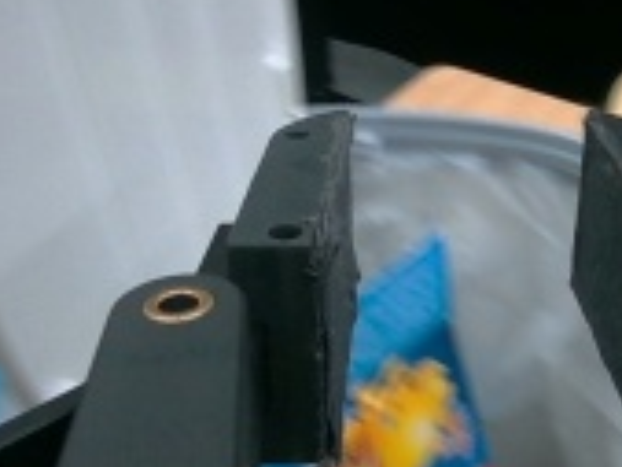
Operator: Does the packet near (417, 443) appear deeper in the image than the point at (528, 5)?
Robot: No
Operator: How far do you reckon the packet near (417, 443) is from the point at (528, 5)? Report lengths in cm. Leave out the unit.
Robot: 108.8
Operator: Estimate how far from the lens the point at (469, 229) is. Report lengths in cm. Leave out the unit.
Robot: 33.0
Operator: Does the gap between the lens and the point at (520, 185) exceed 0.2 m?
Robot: Yes
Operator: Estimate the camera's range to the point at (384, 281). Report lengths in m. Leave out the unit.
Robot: 0.300
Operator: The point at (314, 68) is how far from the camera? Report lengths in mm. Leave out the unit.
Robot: 1737
